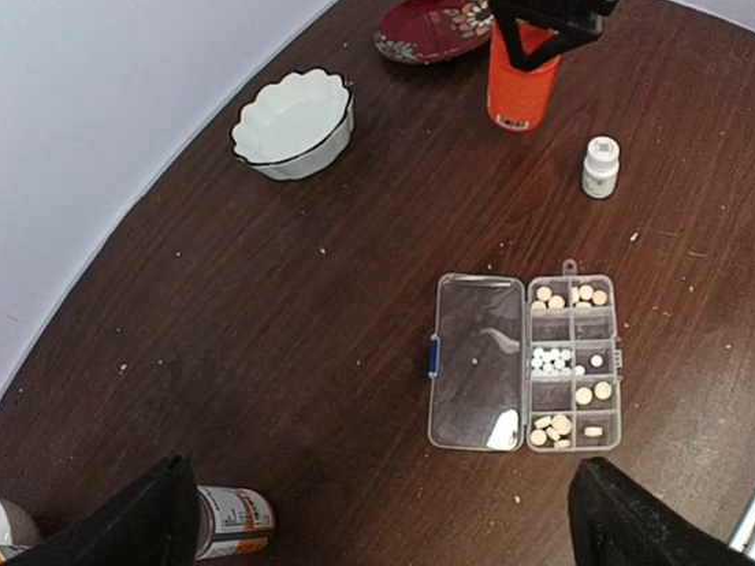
Can you tell me whether the white scalloped bowl located at (290,134) or the white bottle located at (603,152) is smaller in real life?
white bottle
Consider the white scalloped bowl located at (290,134). Is the white bottle located at (603,152) to its right or its left in the image?
right
Relative to the white scalloped bowl located at (290,134), is the white bottle located at (603,152) closer to or farther from the camera?
closer
Is the orange bottle located at (519,95) found to the left or right of the white scalloped bowl located at (290,134) in this wrist-cam image?
right
